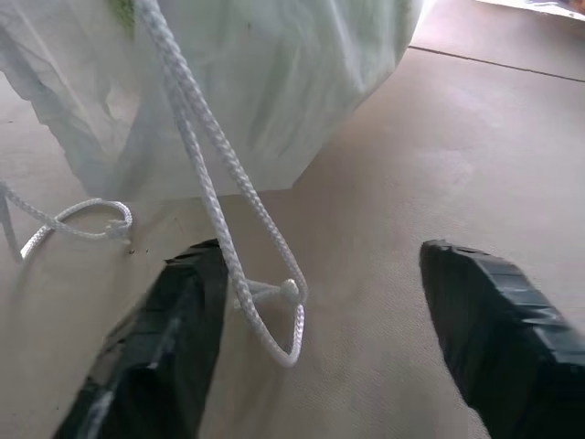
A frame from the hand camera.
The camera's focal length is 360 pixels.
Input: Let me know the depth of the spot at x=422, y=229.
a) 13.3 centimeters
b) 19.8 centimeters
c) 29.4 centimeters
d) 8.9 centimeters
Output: a
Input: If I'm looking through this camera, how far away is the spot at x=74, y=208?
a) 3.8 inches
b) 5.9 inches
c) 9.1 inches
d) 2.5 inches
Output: b
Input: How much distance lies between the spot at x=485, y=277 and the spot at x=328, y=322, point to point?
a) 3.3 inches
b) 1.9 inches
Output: b
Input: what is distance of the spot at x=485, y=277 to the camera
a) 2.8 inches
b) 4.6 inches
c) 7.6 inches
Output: a
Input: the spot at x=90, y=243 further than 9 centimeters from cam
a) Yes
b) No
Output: a
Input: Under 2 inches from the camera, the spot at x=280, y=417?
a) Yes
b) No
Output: b
